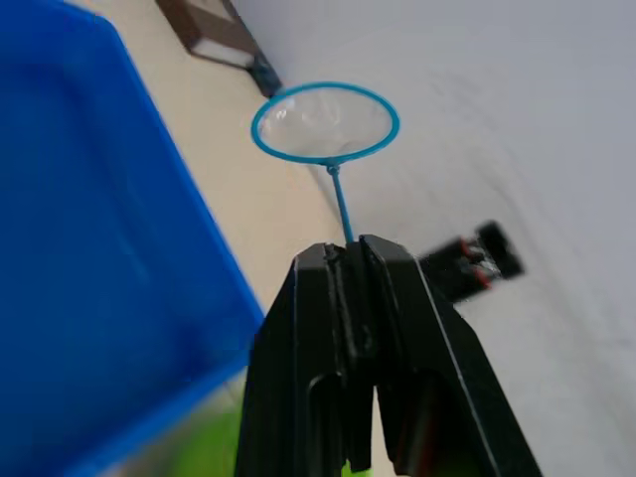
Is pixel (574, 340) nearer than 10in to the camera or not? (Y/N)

N.

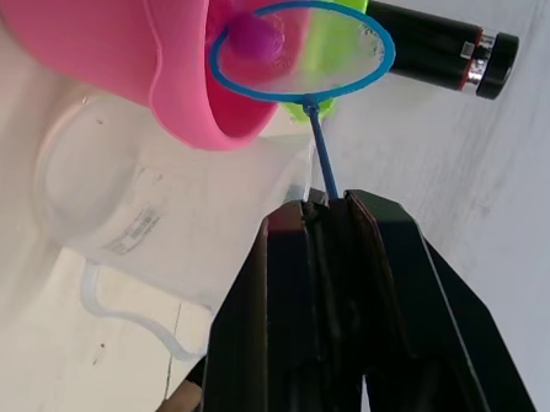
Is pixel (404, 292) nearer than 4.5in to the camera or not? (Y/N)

Y.

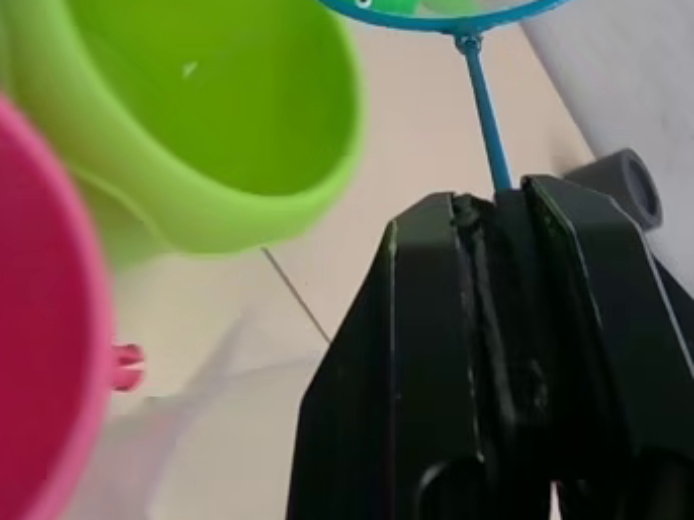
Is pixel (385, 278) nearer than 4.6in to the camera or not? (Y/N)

Y.

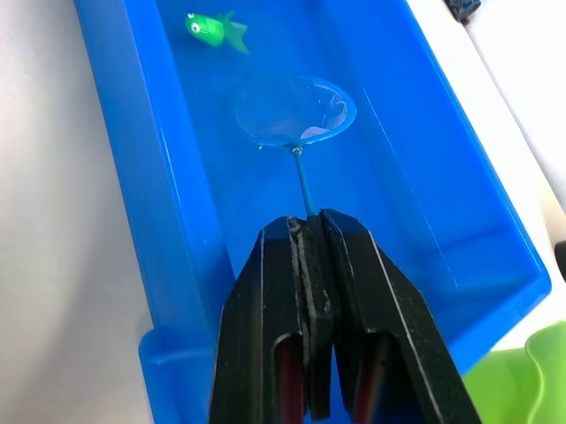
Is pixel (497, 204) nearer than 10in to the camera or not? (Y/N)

Y.

